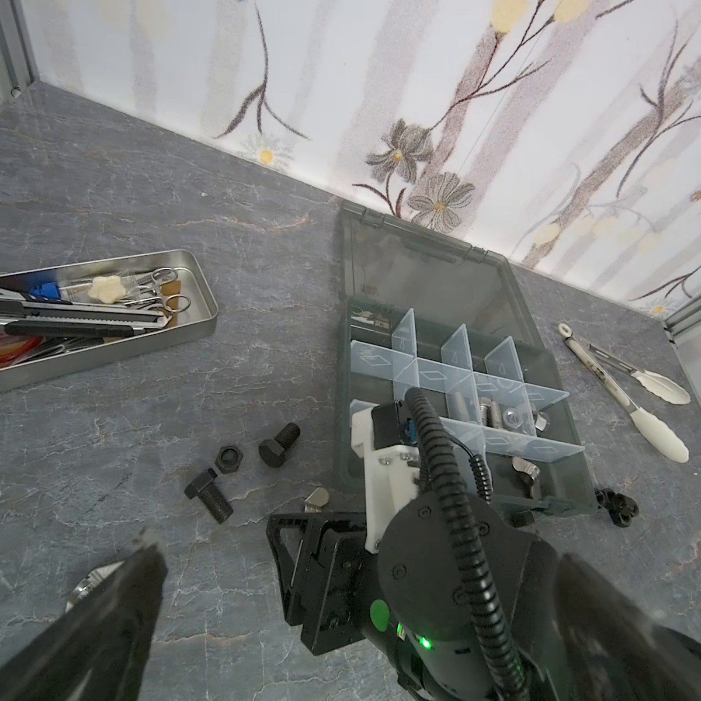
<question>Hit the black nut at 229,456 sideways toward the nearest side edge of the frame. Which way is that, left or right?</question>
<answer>left</answer>
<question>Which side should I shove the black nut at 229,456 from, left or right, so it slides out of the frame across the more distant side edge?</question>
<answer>left</answer>
